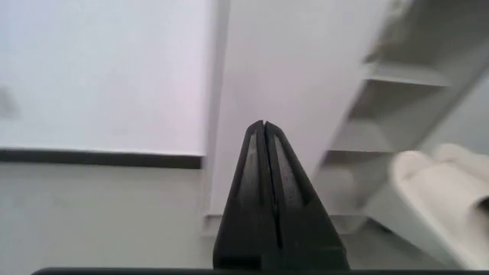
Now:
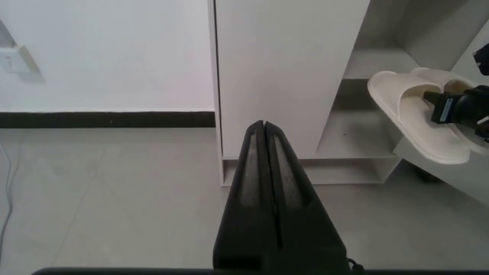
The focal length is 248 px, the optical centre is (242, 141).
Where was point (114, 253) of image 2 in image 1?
out of view
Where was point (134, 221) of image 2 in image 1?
out of view
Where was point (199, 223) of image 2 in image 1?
out of view
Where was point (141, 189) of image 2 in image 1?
out of view
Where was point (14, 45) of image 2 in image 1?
out of view
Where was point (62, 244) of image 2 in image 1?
out of view
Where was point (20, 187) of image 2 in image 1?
out of view
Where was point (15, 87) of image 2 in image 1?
out of view
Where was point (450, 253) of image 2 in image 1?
out of view
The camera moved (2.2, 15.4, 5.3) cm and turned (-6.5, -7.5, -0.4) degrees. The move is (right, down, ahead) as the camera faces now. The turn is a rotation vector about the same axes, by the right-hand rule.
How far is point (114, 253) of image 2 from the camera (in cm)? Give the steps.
Match in image 1: out of view, so can't triangulate
Estimated depth ≈ 52.0 cm
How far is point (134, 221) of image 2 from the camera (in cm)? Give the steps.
Match in image 1: out of view, so can't triangulate
Estimated depth ≈ 56.4 cm
